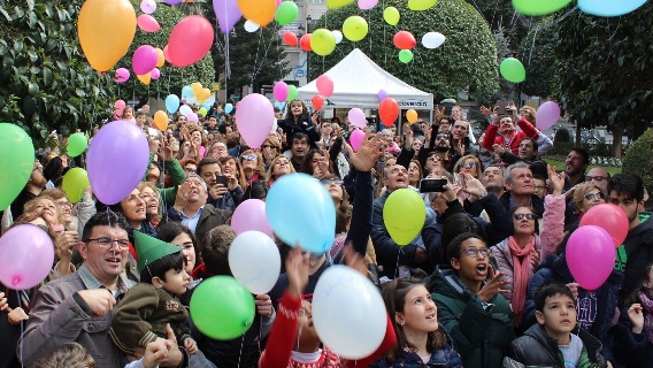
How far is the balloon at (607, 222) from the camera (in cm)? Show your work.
Edge pixels: (584, 213), (626, 236)
True span ~ 28.5 cm
Apparent span = sqrt((626 - 584)**2 + (236 - 213)**2) = 48 px
Focal length ~ 740 px
Distance = focal length * true span / apparent span = 740 * 28.5 / 48 = 439.4 cm
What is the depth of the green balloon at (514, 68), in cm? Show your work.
Edge pixels: (499, 70), (525, 70)
True span ~ 31.0 cm
Apparent span = 525 - 499 = 26 px
Distance = focal length * true span / apparent span = 740 * 31.0 / 26 = 882.3 cm
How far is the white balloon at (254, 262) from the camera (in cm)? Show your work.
Edge pixels: (254, 230), (254, 294)
True span ~ 28.4 cm
Apparent span = 294 - 230 = 64 px
Distance = focal length * true span / apparent span = 740 * 28.4 / 64 = 328.4 cm
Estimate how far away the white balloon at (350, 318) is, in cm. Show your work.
Edge pixels: (345, 266), (346, 359)
True span ~ 33.6 cm
Apparent span = sqrt((346 - 345)**2 + (359 - 266)**2) = 93 px
Distance = focal length * true span / apparent span = 740 * 33.6 / 93 = 267.4 cm
